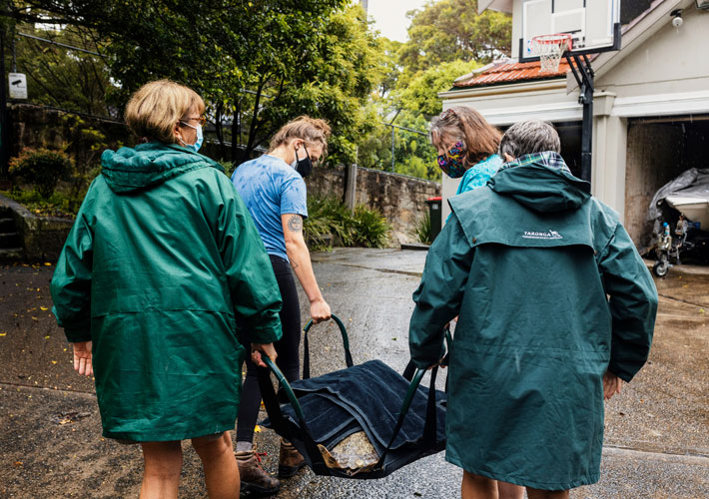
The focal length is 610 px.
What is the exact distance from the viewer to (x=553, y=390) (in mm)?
2008

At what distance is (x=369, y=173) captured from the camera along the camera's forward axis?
18.8 meters

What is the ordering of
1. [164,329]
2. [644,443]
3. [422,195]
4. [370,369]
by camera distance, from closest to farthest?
[164,329] < [370,369] < [644,443] < [422,195]

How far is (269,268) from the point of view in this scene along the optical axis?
7.47ft

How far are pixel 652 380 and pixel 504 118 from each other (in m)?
9.00

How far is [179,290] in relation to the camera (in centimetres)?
210

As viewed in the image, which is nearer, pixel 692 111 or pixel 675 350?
pixel 675 350

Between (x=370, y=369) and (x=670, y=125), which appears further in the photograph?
(x=670, y=125)

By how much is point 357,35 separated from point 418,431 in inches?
549

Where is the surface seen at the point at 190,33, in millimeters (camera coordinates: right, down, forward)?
(-2153, -2834, 8031)

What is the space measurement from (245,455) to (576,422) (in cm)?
167

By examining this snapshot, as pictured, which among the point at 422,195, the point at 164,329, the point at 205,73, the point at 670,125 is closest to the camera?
the point at 164,329

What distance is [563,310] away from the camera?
2031 mm

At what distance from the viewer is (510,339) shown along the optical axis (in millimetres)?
2037

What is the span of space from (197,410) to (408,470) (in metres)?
1.62

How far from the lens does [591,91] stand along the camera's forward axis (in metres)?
11.3

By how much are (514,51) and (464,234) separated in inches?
577

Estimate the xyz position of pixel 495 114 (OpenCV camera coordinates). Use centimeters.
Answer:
(304, -291, 1317)

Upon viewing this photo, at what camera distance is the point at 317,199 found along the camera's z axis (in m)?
16.8

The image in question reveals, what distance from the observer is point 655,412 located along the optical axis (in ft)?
14.0

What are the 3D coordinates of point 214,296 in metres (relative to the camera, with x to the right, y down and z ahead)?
(-0.49, 0.17, 2.16)

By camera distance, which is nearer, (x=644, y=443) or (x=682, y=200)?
(x=644, y=443)

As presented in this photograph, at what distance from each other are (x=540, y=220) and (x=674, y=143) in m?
13.6
